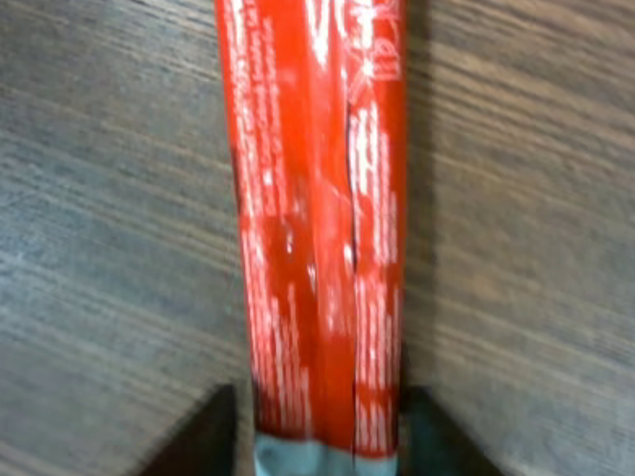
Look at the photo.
Seen from the camera, the spot at pixel (630, 187) lies at a depth of 8.4 cm.
Along the camera's viewing axis, the spot at pixel (202, 208) is 9.8 cm out.
Of the spot at pixel (20, 298) and the spot at pixel (364, 212), the one sitting further away is the spot at pixel (20, 298).
The spot at pixel (440, 260) is at a depth of 9.3 cm.
The spot at pixel (423, 216) appears at a camera distance of 9.1 cm.
Looking through the camera, the spot at pixel (358, 454) is about 9.0 cm away.
Measured in 3D, the distance from the spot at pixel (440, 260) to the spot at pixel (423, 216) is 0.9 cm.
The distance of the spot at pixel (20, 298) from the spot at pixel (202, 208) is about 4.6 cm.
